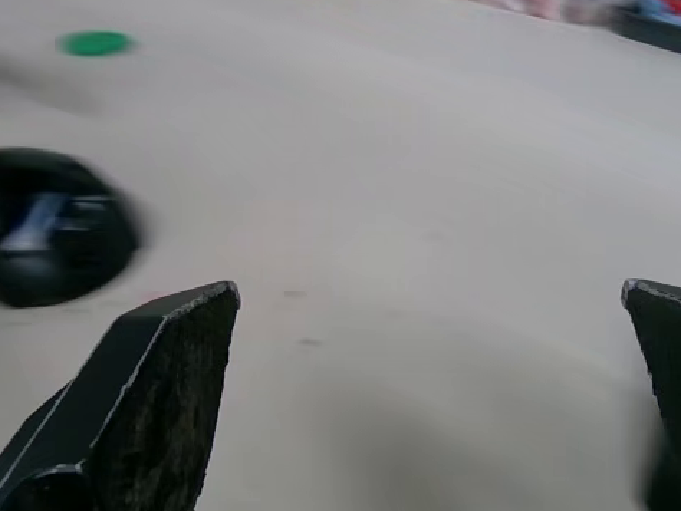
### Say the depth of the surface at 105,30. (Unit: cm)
approx. 47.1 centimeters

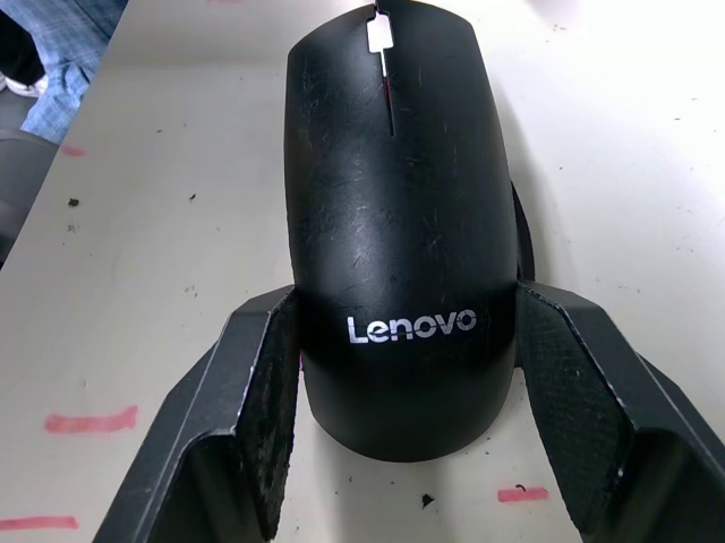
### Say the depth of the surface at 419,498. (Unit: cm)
approx. 9.5 centimeters

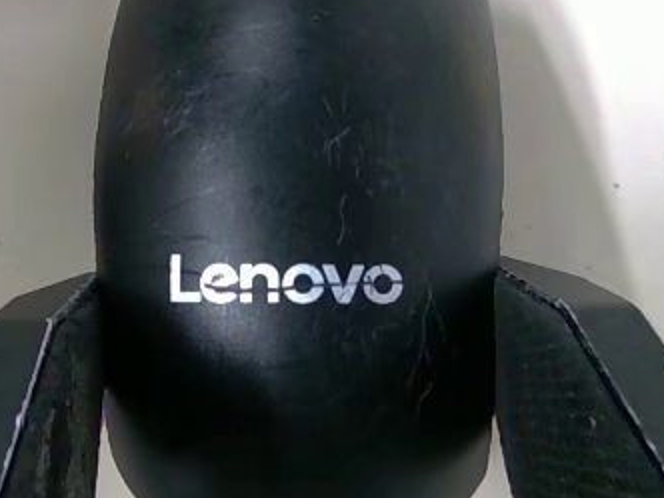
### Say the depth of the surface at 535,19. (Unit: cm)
approx. 16.6 centimeters

